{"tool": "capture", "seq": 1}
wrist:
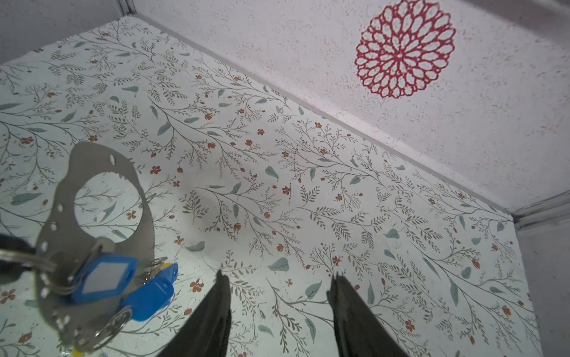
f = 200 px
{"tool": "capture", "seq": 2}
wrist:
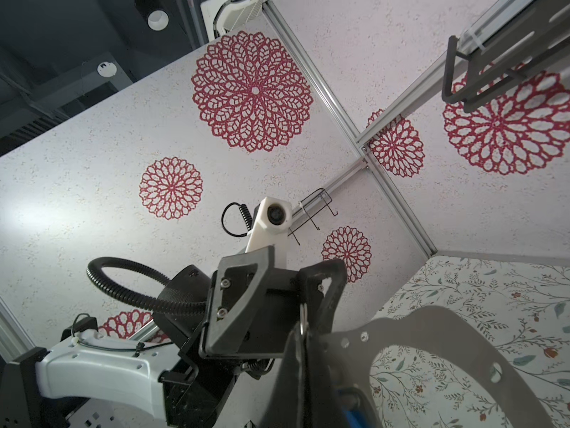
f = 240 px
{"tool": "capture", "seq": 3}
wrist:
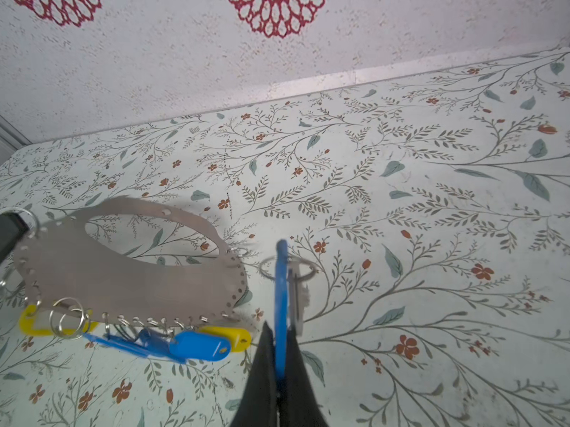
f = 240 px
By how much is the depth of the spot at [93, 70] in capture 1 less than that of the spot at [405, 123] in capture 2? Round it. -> 0.16 meters
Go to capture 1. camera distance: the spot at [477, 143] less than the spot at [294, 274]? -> No
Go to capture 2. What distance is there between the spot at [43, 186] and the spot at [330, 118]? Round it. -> 0.83 meters
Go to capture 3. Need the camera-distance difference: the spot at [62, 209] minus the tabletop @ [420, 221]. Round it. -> 0.15 meters
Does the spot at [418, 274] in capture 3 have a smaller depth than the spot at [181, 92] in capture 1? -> Yes
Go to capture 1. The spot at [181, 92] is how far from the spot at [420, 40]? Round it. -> 0.50 meters
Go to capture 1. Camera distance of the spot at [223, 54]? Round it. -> 0.57 meters
